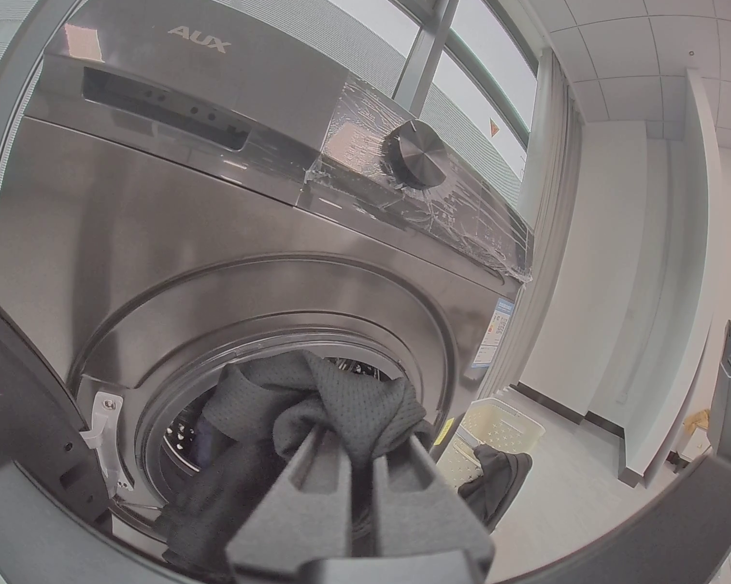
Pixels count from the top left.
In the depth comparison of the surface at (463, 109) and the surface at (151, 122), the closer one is the surface at (151, 122).
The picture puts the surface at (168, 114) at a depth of 10.1cm.
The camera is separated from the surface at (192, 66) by 9.2cm.
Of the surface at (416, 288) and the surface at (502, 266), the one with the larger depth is the surface at (502, 266).
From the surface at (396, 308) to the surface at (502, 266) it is 16.5cm.
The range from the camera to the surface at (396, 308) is 25.0cm.
